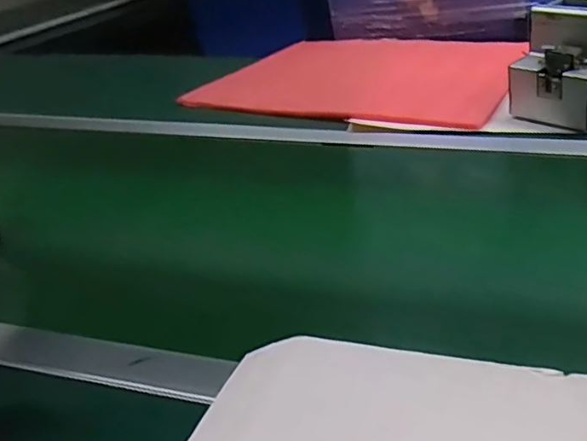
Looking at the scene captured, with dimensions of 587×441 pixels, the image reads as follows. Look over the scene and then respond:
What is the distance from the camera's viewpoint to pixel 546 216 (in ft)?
3.935

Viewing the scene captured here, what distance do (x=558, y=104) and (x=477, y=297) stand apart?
23.98 inches

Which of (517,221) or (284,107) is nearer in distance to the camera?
(284,107)

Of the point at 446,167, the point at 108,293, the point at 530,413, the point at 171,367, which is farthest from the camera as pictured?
the point at 446,167

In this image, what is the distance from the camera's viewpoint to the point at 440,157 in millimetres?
1205

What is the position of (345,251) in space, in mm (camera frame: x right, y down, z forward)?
(105, 59, 1148)

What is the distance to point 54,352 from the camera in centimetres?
53.9

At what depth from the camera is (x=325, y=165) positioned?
1078mm

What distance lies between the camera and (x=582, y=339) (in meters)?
1.187

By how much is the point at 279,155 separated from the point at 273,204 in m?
0.081

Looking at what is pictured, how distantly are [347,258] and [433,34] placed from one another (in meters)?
0.486

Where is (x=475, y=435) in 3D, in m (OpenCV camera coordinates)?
(0.121, 0.143, 0.376)

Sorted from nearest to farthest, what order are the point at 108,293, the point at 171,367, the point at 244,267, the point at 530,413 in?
the point at 530,413 < the point at 171,367 < the point at 108,293 < the point at 244,267

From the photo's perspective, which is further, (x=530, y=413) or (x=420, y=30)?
(x=420, y=30)

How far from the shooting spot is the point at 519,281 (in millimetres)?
1227

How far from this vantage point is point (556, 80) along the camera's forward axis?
71.7 cm

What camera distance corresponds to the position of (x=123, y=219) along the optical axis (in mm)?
784

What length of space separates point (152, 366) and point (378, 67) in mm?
719

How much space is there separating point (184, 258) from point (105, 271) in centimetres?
11.1

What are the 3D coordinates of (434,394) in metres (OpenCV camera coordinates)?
(0.101, 0.124, 0.408)

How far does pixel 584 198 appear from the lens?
116.7cm

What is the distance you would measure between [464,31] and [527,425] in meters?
0.939
